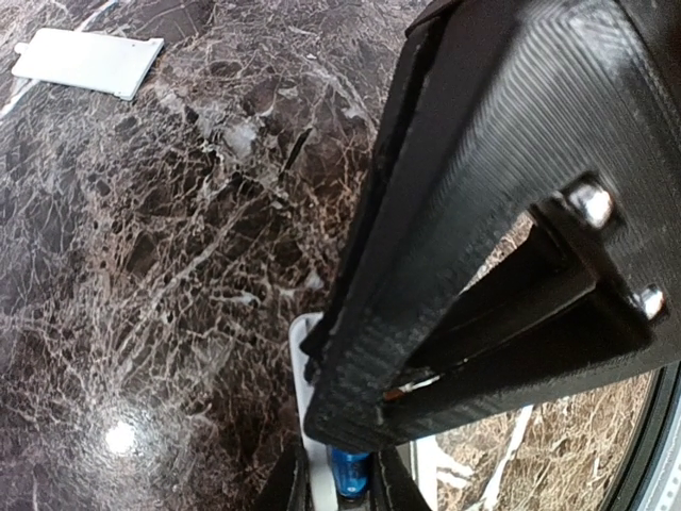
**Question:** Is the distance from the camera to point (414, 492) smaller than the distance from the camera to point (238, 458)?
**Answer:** yes

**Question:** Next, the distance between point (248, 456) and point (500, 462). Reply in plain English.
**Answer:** Roughly 9.6 centimeters.

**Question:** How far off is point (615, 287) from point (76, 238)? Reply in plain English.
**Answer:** About 13.1 centimeters, straight-line.

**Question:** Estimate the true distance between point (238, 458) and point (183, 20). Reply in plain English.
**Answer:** Best guess: 15.5 centimeters.

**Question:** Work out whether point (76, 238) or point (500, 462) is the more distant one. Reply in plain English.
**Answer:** Point (500, 462) lies farther out.

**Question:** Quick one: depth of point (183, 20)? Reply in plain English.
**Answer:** I'd estimate 11.2 centimeters.

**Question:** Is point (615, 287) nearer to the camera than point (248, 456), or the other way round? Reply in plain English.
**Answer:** That's point (615, 287).

